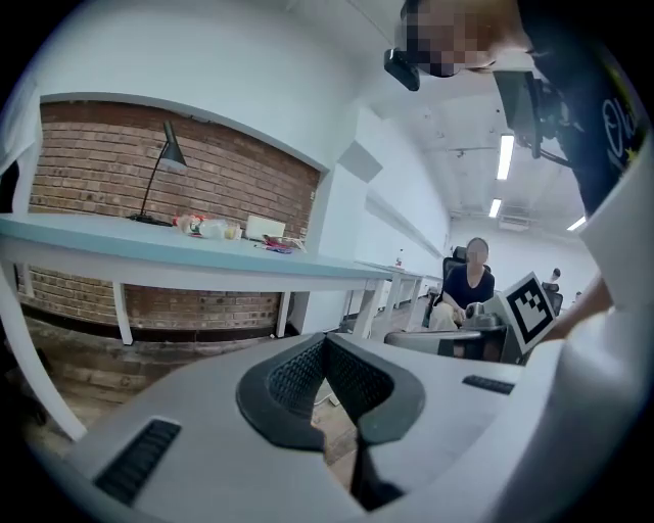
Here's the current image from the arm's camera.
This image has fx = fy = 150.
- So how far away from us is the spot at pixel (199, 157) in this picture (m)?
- 0.652 m
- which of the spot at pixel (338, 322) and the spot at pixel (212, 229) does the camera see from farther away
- the spot at pixel (338, 322)
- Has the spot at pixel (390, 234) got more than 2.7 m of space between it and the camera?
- no
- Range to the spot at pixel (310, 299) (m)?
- 1.093 m
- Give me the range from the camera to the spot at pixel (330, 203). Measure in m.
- 1.086 m
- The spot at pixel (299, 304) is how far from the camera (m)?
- 1.156 m
